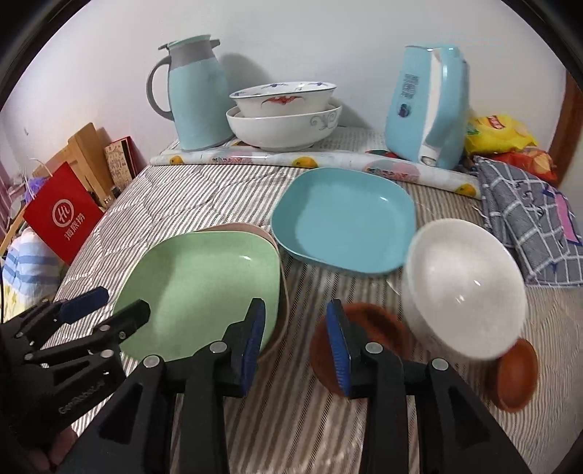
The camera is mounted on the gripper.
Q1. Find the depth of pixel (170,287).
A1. Estimated at 7.8 in.

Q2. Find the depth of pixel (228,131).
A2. Estimated at 15.5 in.

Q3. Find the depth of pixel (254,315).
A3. Estimated at 3.8 in.

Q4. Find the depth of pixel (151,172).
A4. Estimated at 14.7 in.

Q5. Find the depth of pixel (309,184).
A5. Estimated at 10.6 in.

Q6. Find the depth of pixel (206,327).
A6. Estimated at 6.8 in.

